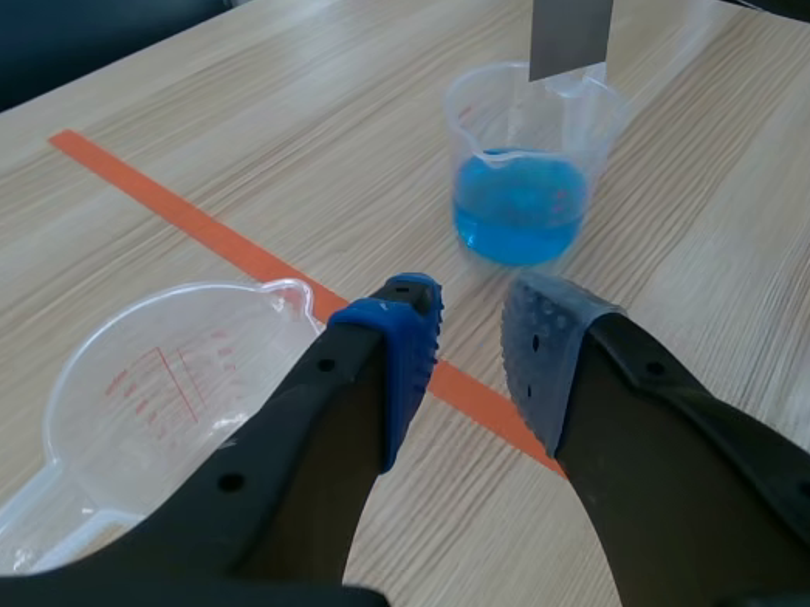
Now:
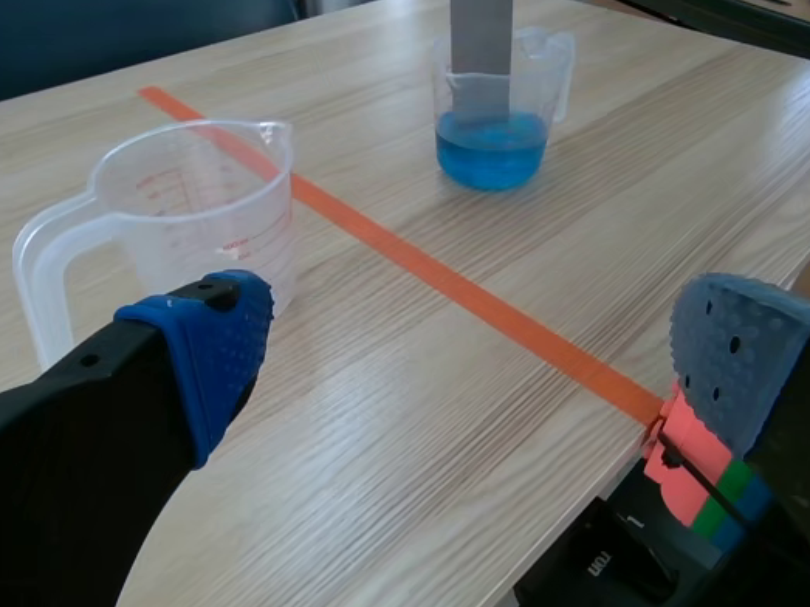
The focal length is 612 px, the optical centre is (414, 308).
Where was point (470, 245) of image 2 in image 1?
hidden
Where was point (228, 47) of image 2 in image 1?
[152, 55]
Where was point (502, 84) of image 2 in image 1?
[550, 162]
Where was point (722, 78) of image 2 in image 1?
[738, 59]
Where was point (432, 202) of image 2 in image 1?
[461, 290]
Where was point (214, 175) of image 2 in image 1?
[208, 354]
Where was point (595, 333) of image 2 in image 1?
hidden
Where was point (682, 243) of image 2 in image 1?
[761, 323]
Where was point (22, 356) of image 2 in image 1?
out of view
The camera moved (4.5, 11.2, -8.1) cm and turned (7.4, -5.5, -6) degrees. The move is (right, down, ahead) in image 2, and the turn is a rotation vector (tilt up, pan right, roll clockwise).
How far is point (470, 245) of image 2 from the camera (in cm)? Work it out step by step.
Match in image 1: hidden, so can't triangulate
Depth ≈ 38.3 cm
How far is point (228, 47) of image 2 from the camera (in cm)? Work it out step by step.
Match in image 1: (152, 55)
Lens distortion: small
Corrected for the turn = (152, 55) rotated by (-7.4, 5.5, 6) degrees = (250, 129)
Disparity in y = 129 - 47 = 82 px
Pixels from centre = 129 - 308 = -179 px
Depth = (focal length × move down - pixels from centre × move ahead) / disparity = (612 × 11.2 - (-179) × (-8.1)) / 82 = (6854.4 - 1449.9) / 82 = 5404.5 / 82 = 65.9 cm
